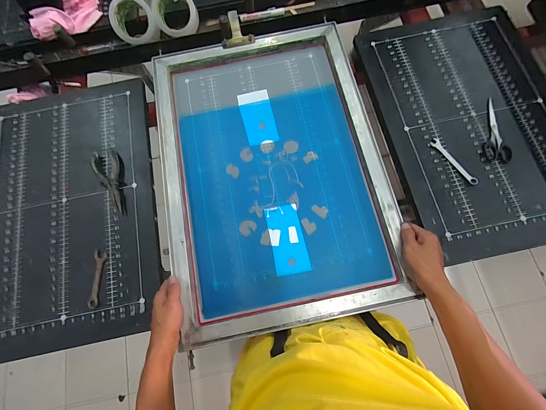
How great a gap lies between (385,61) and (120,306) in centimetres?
82.5

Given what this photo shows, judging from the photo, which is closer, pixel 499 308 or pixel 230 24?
pixel 230 24

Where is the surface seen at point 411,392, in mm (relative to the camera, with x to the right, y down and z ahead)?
(136, 183, 244)

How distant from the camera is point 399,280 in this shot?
0.481 meters

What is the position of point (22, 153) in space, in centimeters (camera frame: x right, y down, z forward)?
(-61.0, -12.5, 60.4)

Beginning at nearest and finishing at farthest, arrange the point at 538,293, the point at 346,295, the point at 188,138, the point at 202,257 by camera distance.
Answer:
the point at 346,295 < the point at 202,257 < the point at 188,138 < the point at 538,293

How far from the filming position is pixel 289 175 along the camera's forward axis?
1.819 ft

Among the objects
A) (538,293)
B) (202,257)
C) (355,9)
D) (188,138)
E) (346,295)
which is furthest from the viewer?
(538,293)

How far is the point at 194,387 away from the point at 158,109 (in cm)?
130.6

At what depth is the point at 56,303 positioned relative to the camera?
50.8 cm

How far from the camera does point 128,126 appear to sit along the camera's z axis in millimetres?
607

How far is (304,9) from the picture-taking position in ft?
2.257

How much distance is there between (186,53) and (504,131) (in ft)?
2.538

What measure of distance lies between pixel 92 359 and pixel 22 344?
43.14 inches

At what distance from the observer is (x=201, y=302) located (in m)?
0.497

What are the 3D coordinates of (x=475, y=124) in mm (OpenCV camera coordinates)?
(468, -186, 573)

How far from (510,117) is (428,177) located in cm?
25.7

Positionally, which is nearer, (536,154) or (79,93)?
(536,154)

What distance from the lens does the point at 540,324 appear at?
1280 mm

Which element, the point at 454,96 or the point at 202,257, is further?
the point at 454,96

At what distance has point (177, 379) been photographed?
1230 millimetres

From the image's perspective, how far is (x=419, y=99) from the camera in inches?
23.49

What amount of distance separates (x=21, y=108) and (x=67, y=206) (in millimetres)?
313
